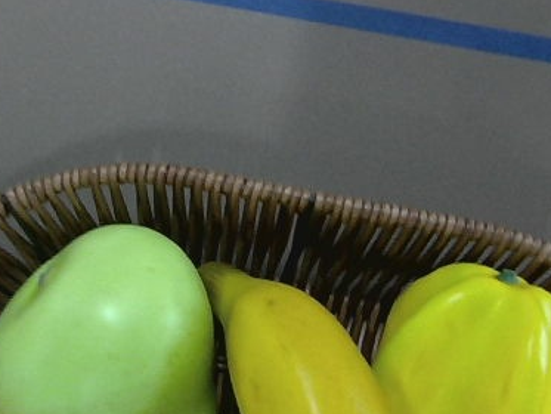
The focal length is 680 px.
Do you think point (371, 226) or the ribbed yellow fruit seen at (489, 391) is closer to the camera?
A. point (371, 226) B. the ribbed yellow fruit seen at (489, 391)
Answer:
B
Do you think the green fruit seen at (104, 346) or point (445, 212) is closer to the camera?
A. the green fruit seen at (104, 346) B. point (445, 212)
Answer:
A
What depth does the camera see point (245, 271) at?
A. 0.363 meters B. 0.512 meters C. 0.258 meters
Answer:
C
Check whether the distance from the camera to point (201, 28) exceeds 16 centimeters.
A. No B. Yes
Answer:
B
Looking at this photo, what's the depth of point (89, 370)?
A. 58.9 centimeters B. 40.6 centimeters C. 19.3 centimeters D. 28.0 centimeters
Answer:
C
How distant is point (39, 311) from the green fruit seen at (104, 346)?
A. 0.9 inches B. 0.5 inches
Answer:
A
